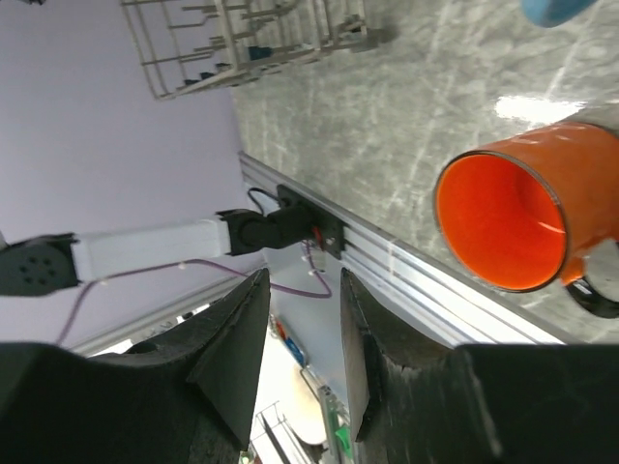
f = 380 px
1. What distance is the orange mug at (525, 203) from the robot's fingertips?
21 cm
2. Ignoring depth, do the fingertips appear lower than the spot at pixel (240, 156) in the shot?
yes
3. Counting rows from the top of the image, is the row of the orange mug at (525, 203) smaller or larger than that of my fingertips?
smaller
